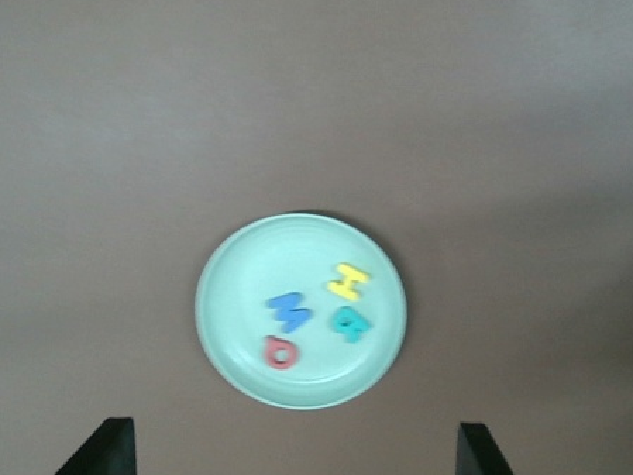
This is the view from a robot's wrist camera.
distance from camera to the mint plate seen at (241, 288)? 0.547 m
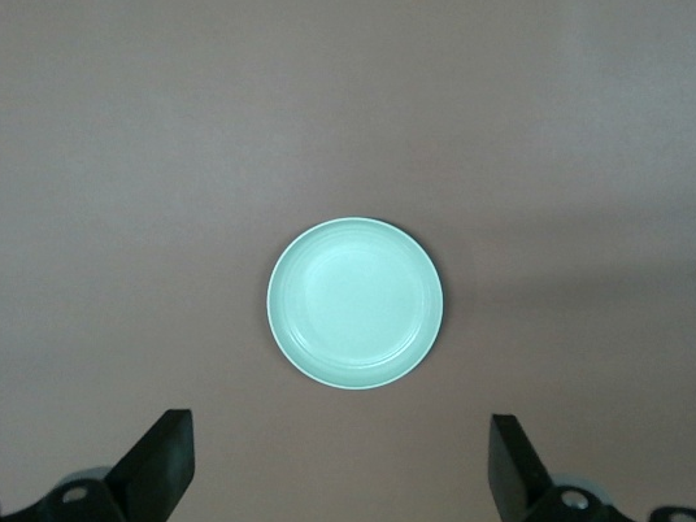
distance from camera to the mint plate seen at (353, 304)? 0.594 m
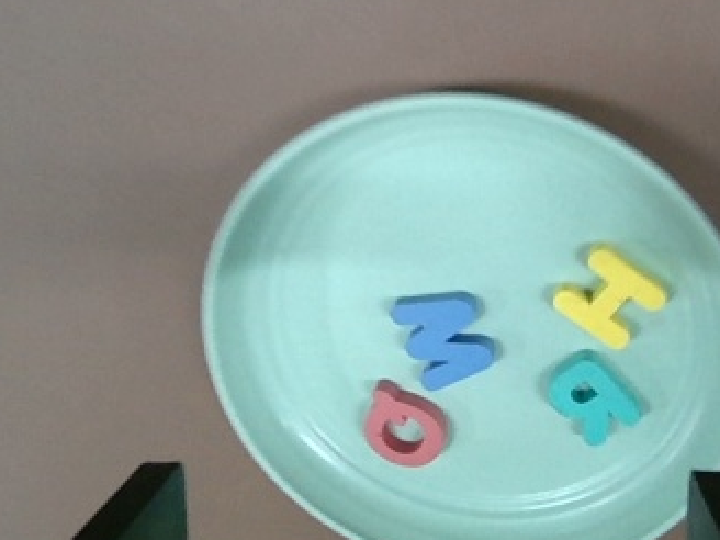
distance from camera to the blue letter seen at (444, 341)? 0.327 m
